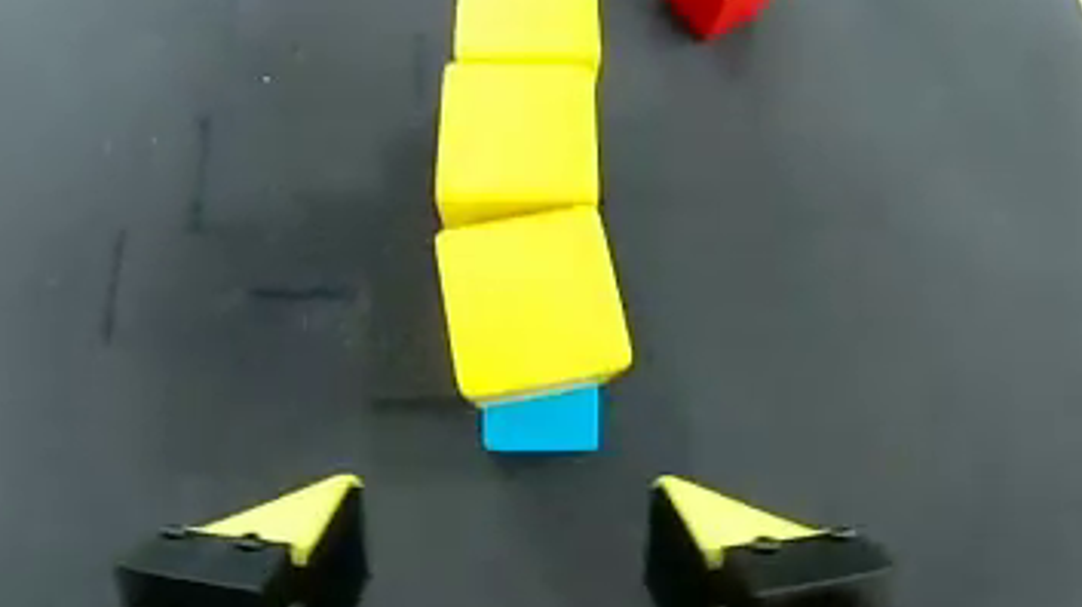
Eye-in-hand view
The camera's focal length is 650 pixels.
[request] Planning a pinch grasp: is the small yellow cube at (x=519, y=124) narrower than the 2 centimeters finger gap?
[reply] no
